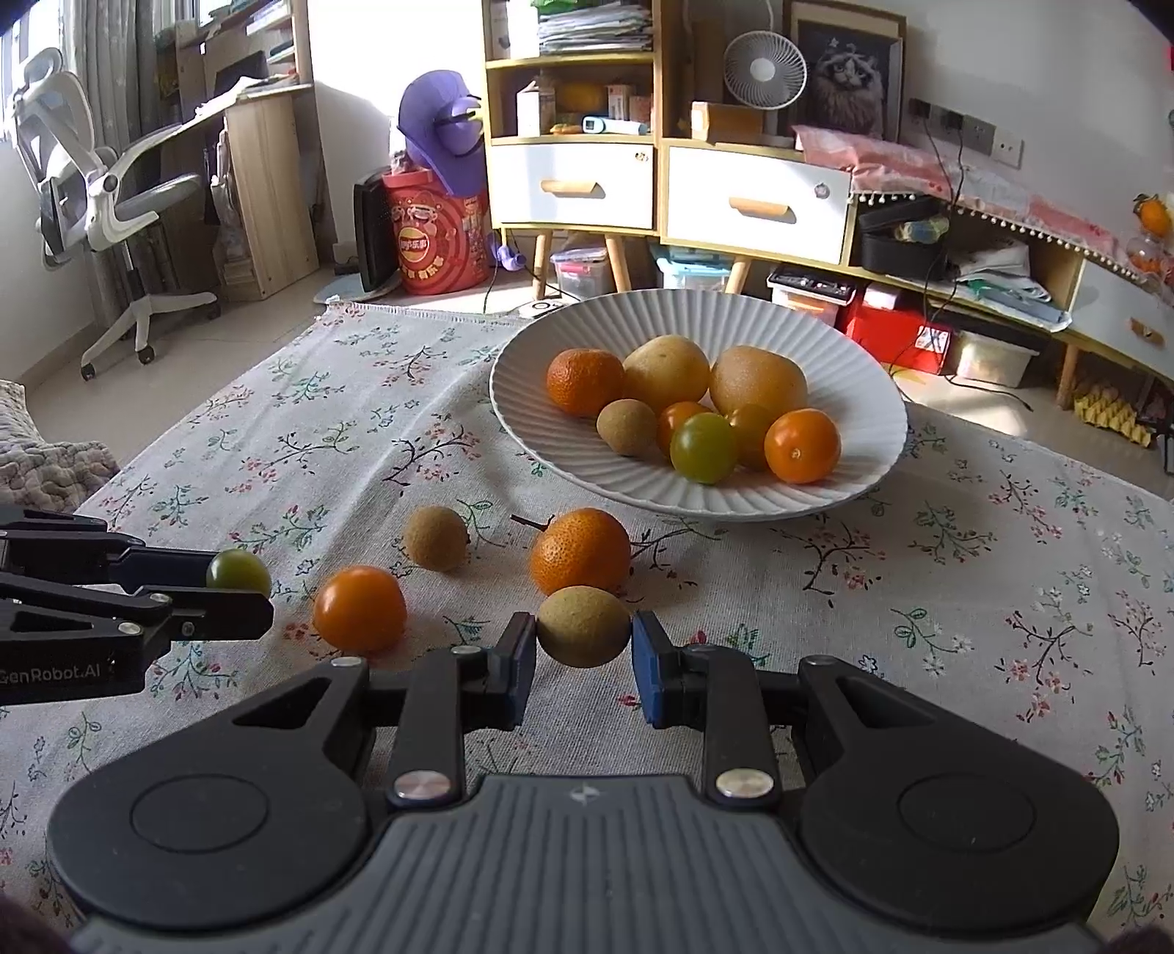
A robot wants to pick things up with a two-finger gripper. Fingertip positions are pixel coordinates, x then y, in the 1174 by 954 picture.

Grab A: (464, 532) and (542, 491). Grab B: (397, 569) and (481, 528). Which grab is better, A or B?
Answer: B

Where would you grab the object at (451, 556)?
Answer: [[388, 543], [491, 553]]

